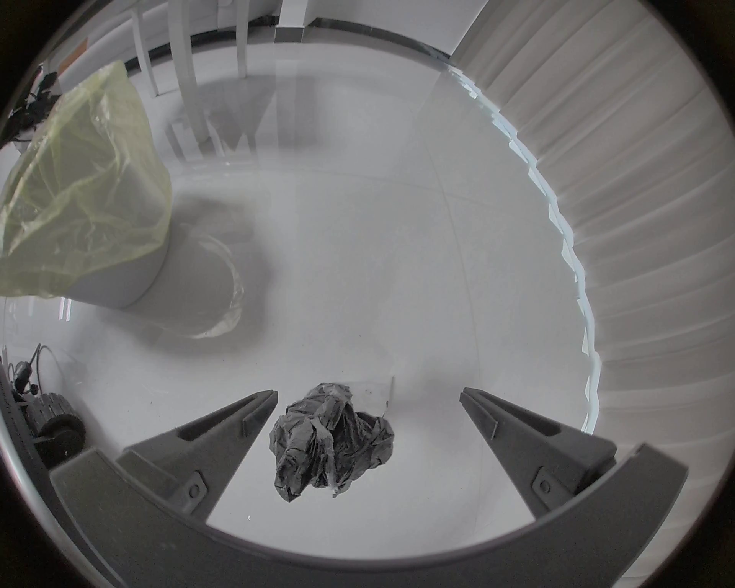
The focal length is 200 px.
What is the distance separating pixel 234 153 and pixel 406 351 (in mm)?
472

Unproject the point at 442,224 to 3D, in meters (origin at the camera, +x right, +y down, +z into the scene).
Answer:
(0.151, -0.143, 0.374)

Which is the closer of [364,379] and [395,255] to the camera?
[364,379]

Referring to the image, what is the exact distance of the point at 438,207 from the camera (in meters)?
0.383

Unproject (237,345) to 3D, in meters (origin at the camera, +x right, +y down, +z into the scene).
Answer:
(-0.168, 0.065, 0.225)

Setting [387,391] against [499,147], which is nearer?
[387,391]

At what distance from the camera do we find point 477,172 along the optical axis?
0.481 m

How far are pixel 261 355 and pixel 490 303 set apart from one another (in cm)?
41.2

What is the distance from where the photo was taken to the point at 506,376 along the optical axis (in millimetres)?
340

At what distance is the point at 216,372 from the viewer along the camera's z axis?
8.18 inches

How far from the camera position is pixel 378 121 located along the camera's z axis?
0.414 metres

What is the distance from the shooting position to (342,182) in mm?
328

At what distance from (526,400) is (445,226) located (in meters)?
0.434

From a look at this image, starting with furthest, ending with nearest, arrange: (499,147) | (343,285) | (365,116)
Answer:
(499,147), (365,116), (343,285)

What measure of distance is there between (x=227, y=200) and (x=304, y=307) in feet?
0.725

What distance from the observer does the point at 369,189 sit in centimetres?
34.1

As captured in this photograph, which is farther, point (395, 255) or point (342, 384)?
point (395, 255)

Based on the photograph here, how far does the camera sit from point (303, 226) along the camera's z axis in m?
0.288

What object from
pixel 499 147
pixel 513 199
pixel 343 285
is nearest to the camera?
pixel 343 285

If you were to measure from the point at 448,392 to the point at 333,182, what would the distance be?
1.351 ft

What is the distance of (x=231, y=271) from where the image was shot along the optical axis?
0.797ft

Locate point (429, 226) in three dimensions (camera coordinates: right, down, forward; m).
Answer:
(0.119, -0.131, 0.361)

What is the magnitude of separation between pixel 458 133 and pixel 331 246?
2.134 feet
